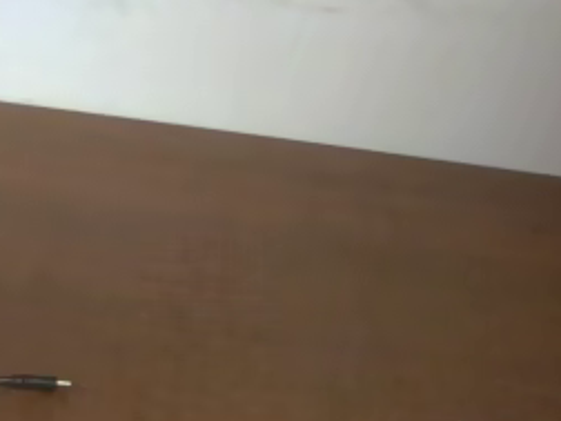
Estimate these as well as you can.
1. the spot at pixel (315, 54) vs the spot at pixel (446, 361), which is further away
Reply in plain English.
Seen from the camera, of the spot at pixel (315, 54) and the spot at pixel (446, 361) the further one is the spot at pixel (315, 54).
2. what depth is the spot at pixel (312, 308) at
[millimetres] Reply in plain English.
The distance between the lens and the spot at pixel (312, 308) is 433 mm.
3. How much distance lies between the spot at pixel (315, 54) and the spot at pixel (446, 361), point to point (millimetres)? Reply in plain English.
The direct distance between the spot at pixel (315, 54) and the spot at pixel (446, 361) works out to 292 mm.
